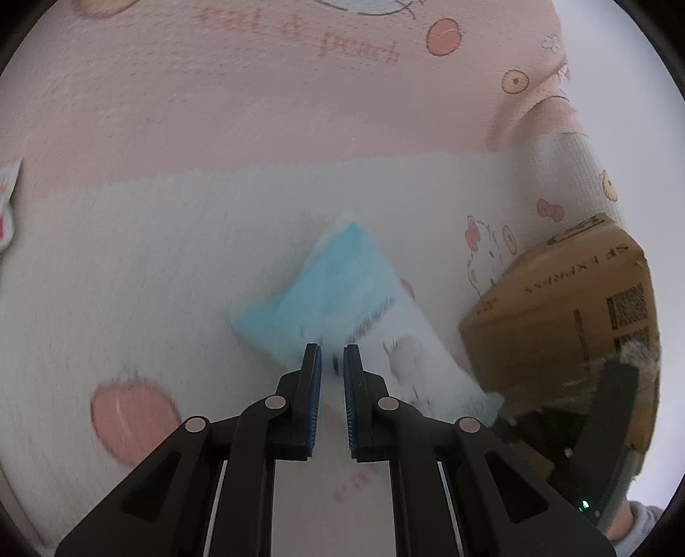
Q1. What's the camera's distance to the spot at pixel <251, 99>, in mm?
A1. 171 millimeters.

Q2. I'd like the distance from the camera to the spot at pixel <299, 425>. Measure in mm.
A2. 71 millimeters.

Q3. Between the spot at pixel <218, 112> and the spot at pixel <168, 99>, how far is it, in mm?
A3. 45 millimeters.

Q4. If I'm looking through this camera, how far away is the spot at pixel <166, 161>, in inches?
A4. 5.6 inches.

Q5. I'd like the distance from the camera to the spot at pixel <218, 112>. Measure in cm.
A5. 15.9 centimeters.

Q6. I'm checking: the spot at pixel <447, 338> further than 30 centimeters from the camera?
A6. No.

